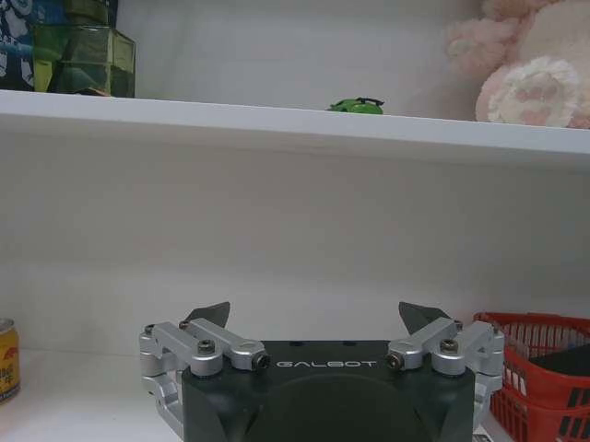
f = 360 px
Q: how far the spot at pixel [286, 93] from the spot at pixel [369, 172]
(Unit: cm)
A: 16.0
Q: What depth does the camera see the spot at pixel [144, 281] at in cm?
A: 54.6
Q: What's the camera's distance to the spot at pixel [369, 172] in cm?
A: 51.2
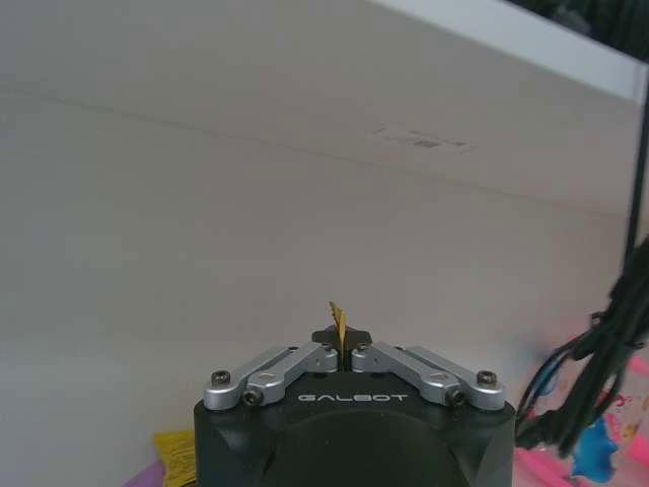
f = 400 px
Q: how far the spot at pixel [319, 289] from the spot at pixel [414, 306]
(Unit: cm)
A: 12.8
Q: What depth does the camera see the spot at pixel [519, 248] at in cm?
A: 54.8
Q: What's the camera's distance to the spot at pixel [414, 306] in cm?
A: 48.2
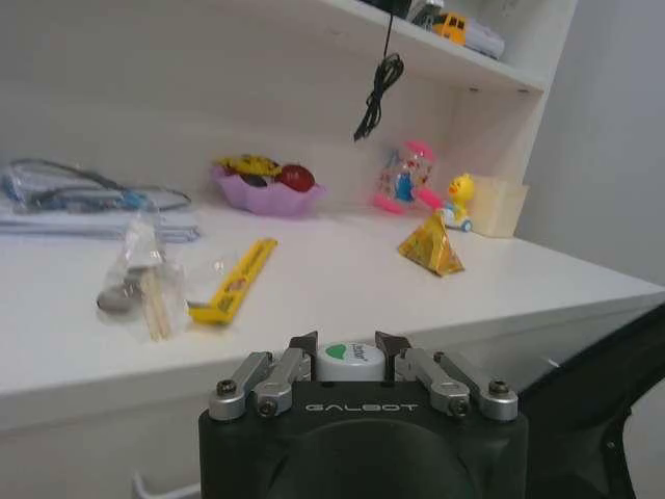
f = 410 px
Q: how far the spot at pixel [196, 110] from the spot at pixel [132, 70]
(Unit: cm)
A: 11.9
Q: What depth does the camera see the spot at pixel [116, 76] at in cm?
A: 66.1
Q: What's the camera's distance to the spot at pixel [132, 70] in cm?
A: 67.0
